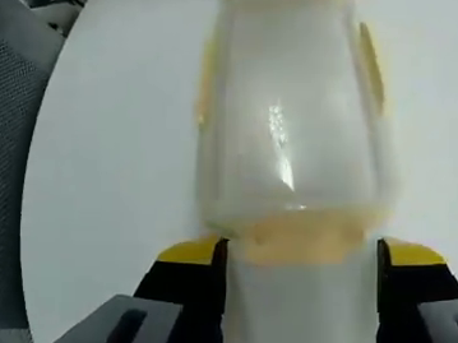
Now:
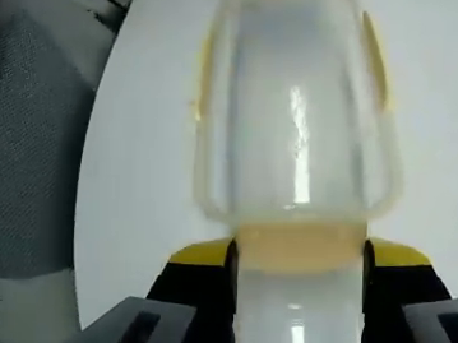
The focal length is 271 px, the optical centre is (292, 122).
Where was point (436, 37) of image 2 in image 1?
[452, 18]
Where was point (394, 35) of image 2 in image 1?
[404, 15]
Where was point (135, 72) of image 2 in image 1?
[83, 81]
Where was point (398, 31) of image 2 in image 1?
[408, 11]
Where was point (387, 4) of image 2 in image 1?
out of view
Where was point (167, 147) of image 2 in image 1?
[117, 178]
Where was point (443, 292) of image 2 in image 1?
on the gripper
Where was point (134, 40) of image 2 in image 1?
[85, 44]
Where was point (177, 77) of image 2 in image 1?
[131, 83]
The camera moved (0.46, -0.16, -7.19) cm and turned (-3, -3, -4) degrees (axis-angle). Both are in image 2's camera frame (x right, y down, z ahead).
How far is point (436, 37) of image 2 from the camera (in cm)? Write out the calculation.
In image 1: (452, 18)
Lens distortion: too large to triangulate
Depth ≈ 27.8 cm
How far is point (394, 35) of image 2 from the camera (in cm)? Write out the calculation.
In image 1: (404, 15)
Lens distortion: too large to triangulate
Depth ≈ 27.7 cm
